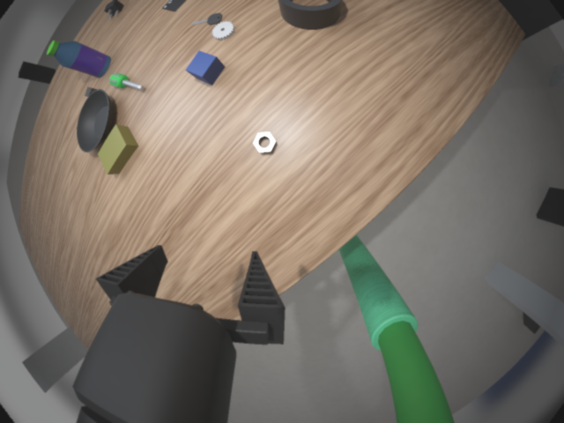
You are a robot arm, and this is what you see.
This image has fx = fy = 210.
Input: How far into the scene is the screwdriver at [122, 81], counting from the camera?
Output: Roughly 0.265 metres.
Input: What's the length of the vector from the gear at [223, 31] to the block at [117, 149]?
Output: approx 0.261 metres
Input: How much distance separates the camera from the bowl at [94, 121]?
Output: The depth is 0.300 metres.
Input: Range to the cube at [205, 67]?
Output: I'd say 0.231 metres.
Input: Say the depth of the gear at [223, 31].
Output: Estimated at 0.242 metres.
